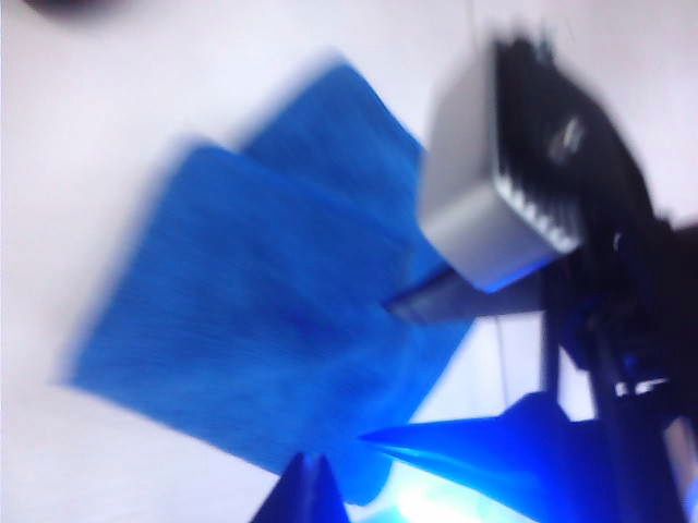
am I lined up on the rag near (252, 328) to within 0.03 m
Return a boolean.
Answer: False
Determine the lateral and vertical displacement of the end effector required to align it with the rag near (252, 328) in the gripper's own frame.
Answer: Left by 0.039 m, down by 0.053 m
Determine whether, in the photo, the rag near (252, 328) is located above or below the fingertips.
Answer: Above
